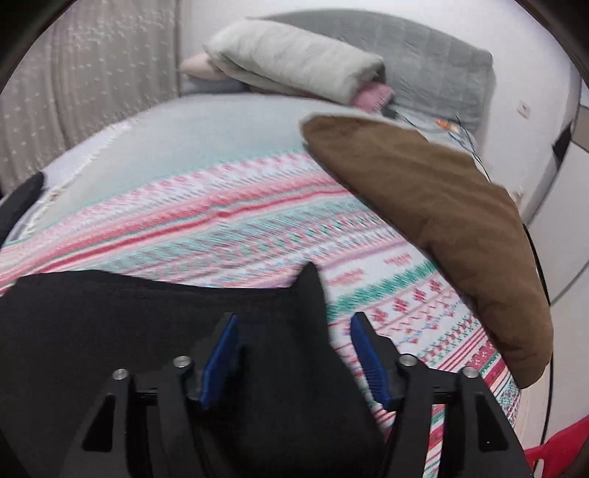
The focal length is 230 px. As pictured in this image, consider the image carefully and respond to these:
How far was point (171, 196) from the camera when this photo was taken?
29.7 cm

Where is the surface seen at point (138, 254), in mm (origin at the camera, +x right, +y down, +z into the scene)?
(-184, -4, 223)

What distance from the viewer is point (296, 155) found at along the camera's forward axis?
1.298 ft

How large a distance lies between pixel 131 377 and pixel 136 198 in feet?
1.108

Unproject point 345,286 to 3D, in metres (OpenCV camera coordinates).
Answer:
(0.049, 0.027, 0.216)

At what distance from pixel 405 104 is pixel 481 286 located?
118.8 centimetres

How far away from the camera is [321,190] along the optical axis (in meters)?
0.320

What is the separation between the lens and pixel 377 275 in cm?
22.5

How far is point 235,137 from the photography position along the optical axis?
0.460m

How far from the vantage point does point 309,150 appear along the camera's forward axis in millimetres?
416

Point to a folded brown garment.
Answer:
(434, 221)

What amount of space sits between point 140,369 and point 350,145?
427mm

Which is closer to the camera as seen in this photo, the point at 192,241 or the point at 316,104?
the point at 192,241

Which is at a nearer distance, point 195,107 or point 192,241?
point 192,241

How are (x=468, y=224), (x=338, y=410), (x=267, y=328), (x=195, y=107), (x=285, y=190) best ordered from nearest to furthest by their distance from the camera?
(x=338, y=410), (x=267, y=328), (x=468, y=224), (x=285, y=190), (x=195, y=107)

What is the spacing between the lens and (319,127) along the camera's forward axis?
392mm

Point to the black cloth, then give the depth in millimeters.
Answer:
(110, 313), 143 millimeters

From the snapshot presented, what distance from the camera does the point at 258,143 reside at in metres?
0.433

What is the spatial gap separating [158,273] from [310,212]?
0.195 metres

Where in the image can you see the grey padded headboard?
[434, 74]
